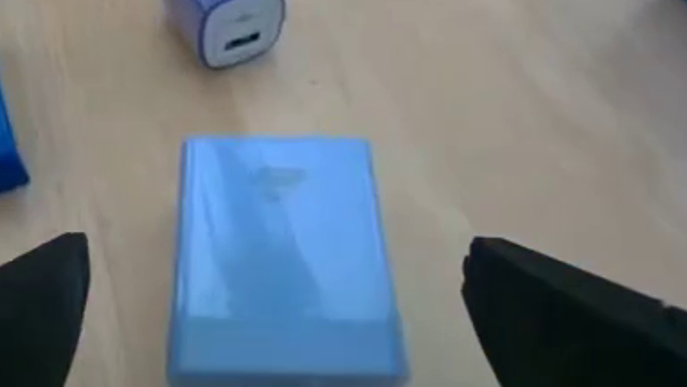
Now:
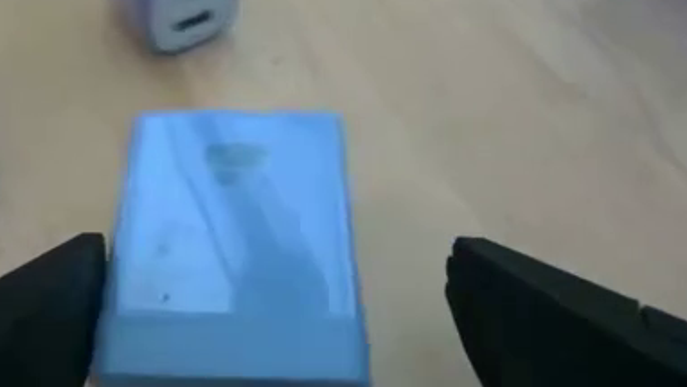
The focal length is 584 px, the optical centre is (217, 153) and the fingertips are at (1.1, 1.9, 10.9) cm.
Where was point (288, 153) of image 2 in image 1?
[326, 178]
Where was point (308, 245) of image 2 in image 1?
[345, 258]
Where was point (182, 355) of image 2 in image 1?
[238, 352]
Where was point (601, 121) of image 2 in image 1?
[602, 163]
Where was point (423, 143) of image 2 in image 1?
[441, 166]
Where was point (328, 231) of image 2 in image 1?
[363, 245]
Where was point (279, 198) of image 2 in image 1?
[318, 217]
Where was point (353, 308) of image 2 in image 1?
[389, 312]
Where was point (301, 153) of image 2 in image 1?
[337, 177]
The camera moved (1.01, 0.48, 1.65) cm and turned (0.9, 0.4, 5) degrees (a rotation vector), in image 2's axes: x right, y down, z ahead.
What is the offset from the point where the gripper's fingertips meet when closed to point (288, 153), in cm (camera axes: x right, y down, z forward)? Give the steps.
Match in image 1: (326, 178)
Lens distortion: small
Without the rotation = (326, 178) rotated by (-0.9, -0.4, -5) degrees = (324, 178)
Parallax in x = 324 − 288 = 36 px
Pixels from centre = 324 − 217 = 107 px
Depth = (focal length × move right − pixels from centre × move ahead) / parallax = (584 × 1.01 − 107 × 1.65) / 36 = (589.84 − 176.55) / 36 = 413.29 / 36 = 11.5 cm
Right of the camera = (x − centre x) × depth / focal length = (288 − 217) × 11.5 / 584 = 1.4 cm
Down from the camera = (y − centre y) × depth / focal length = (153 − 153) × 11.5 / 584 = 0.0 cm
From the fingertips = (right, down, depth) − fingertips = (1.4, 0.0, 11.5) − (1.1, 1.9, 10.9) = (0.3, -1.9, 0.6) cm
Between the fingers? maybe
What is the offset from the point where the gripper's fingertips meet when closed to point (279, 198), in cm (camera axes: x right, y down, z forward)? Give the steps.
Match in image 1: (318, 217)
Lens distortion: small
Without the rotation = (318, 217) rotated by (-0.9, -0.4, -5) degrees = (320, 217)
Parallax in x = 320 − 279 = 41 px
Pixels from centre = 320 − 217 = 103 px
Depth = (focal length × move right − pixels from centre × move ahead) / parallax = (584 × 1.01 − 103 × 1.65) / 41 = (589.84 − 169.95) / 41 = 419.89 / 41 = 10.2 cm
Right of the camera = (x − centre x) × depth / focal length = (279 − 217) × 10.2 / 584 = 1.1 cm
Down from the camera = (y − centre y) × depth / focal length = (198 − 153) × 10.2 / 584 = 0.8 cm
From the fingertips = (right, down, depth) − fingertips = (1.1, 0.8, 10.2) − (1.1, 1.9, 10.9) = (0.0, -1.1, -0.7) cm
Between the fingers? maybe
